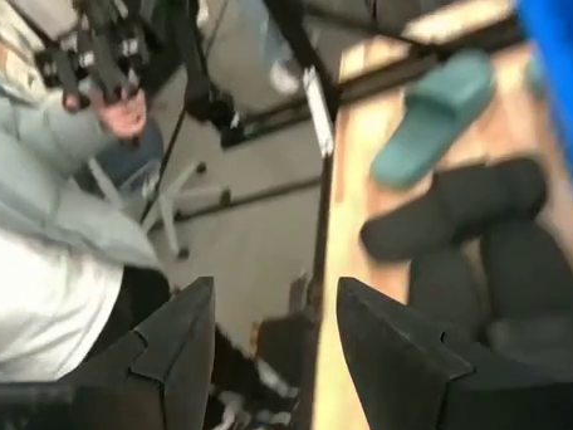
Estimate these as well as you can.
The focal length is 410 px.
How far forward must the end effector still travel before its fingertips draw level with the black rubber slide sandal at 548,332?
About 213mm, forward only.
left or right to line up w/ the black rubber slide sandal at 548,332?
It's right for the black rubber slide sandal at 548,332.
